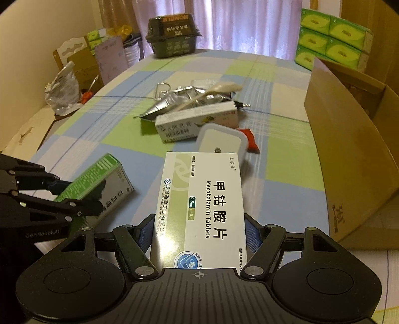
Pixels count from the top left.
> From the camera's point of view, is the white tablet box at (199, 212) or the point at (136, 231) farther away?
The white tablet box at (199, 212).
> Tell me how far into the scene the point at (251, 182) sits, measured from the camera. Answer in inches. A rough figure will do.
10 inches.
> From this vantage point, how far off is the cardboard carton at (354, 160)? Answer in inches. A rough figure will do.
6 inches.
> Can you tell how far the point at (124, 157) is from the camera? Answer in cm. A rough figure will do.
28 centimeters.
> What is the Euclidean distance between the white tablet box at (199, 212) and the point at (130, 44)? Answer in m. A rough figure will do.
1.61 meters.
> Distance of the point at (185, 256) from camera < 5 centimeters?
No.
